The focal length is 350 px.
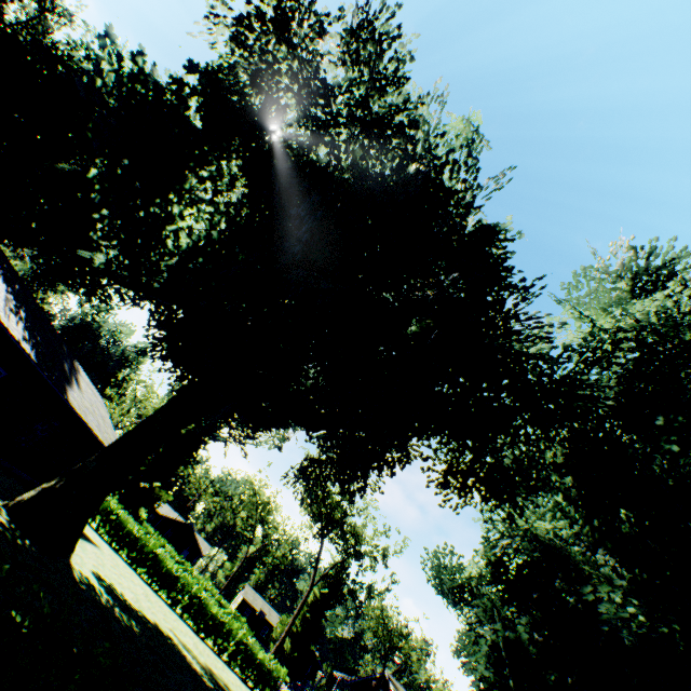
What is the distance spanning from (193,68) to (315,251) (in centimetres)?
787

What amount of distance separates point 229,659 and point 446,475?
2012 centimetres

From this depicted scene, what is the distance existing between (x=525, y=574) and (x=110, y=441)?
30.3 meters

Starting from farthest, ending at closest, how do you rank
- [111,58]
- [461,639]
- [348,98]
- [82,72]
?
[461,639]
[82,72]
[348,98]
[111,58]

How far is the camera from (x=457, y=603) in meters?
27.5

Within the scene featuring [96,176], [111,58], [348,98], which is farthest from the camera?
[348,98]

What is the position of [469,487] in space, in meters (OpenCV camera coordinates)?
(6.36, 7.30, 17.77)

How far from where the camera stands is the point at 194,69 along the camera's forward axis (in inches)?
452

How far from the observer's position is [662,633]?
13875mm

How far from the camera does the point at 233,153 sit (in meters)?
13.5

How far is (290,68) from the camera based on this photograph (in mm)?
12883

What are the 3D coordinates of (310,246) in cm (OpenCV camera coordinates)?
(-167, -470, 1645)

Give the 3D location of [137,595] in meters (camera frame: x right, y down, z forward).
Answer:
(-10.69, 12.85, 17.77)

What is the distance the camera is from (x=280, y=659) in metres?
44.3

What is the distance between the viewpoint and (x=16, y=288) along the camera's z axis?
15.8 metres

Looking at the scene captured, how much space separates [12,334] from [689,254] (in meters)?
33.5

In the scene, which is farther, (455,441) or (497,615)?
(497,615)

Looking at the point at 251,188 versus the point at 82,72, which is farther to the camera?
the point at 82,72

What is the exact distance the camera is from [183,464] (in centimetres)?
4488

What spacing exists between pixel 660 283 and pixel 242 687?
34.6 m

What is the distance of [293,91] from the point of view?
13.5 meters

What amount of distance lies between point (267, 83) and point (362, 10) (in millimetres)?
7361

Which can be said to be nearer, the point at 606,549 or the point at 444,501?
the point at 444,501
